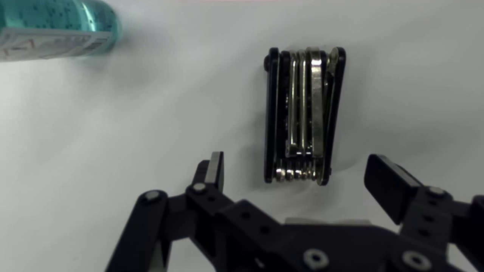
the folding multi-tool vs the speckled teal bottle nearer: the speckled teal bottle
